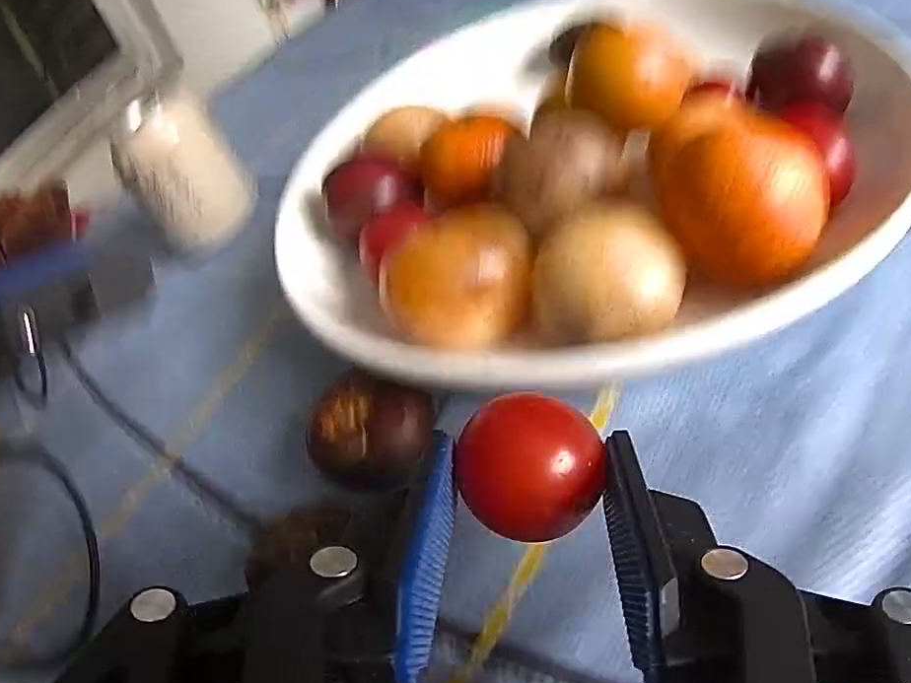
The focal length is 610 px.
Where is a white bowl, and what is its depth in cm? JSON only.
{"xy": [491, 61], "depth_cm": 31.0}
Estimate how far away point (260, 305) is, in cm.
26.5
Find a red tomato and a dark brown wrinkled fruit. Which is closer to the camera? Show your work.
Red tomato: pixel (529, 457), depth ≈ 10.9 cm
Dark brown wrinkled fruit: pixel (371, 431), depth ≈ 16.4 cm
Comparison: 10.9 < 16.4
Closer to the camera: red tomato
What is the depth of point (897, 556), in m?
0.113
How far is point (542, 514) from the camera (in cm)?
10.8
